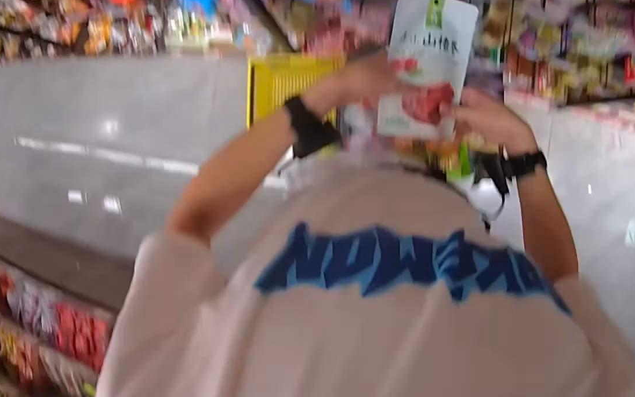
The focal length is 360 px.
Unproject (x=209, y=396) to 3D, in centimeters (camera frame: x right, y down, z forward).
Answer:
(-6.4, 11.1, 17.2)

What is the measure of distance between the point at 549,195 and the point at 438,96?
22.0 centimetres

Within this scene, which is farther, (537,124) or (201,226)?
(537,124)

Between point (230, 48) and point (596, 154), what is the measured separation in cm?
189.3

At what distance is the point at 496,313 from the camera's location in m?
0.201

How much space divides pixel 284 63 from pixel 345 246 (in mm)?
1226

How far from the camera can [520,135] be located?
0.446 meters

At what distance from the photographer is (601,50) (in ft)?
2.360

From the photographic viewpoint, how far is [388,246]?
261 millimetres

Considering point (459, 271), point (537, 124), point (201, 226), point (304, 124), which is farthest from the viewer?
point (537, 124)

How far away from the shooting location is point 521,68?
1228 millimetres

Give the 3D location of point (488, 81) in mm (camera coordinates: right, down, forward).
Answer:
(517, -358, 956)

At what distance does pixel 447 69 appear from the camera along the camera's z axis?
48.3 cm

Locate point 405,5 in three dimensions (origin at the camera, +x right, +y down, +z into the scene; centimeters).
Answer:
(11.5, -26.7, 43.1)

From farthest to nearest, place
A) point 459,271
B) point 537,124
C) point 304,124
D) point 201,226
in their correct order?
1. point 537,124
2. point 304,124
3. point 201,226
4. point 459,271

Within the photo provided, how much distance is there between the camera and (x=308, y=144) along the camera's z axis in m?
0.468

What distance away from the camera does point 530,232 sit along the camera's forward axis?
0.452m

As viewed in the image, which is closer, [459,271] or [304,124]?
[459,271]

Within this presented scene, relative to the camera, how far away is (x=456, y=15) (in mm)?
458

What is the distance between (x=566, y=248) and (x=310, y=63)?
1166mm

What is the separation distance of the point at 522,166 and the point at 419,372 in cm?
40.6

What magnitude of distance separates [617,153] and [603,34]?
3.868 feet
